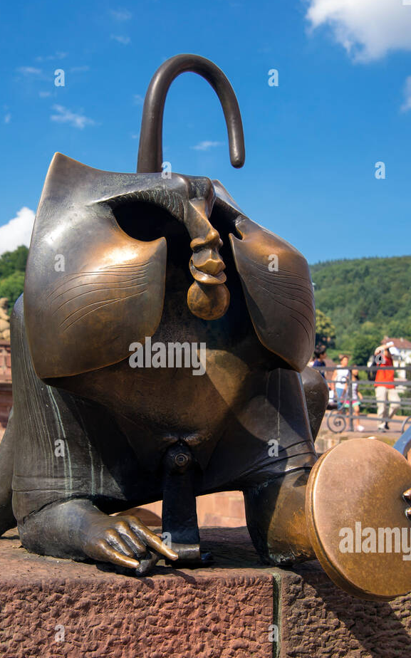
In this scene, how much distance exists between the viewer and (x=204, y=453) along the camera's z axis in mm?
2197

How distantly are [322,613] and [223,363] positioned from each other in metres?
0.69

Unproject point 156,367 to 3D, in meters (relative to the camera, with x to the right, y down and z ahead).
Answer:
(-0.12, 0.10, 2.07)

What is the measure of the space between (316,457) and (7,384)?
16567 millimetres

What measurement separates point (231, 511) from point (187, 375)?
9.46 m

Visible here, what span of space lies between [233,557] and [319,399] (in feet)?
1.99

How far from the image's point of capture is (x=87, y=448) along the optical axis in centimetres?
222

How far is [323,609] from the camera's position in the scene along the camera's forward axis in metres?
2.09

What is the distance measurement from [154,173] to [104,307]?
43 centimetres

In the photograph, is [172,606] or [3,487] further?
[3,487]

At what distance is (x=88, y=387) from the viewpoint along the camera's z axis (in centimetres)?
207

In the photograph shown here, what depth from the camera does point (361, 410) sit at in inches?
1692

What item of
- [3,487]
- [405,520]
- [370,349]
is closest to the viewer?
[405,520]

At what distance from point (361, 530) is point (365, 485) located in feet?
0.33

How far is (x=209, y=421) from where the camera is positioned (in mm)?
2155

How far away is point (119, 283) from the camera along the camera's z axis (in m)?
1.90

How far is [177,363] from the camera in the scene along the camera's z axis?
208 centimetres

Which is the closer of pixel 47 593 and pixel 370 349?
pixel 47 593

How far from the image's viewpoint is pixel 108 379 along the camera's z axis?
6.76ft

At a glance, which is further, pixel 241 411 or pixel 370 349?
pixel 370 349

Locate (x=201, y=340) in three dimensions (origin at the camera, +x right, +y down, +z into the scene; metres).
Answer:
(-0.01, 0.03, 2.12)

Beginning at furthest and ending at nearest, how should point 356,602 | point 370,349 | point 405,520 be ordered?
1. point 370,349
2. point 356,602
3. point 405,520

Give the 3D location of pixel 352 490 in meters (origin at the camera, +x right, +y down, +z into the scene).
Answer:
(0.32, 0.35, 1.79)
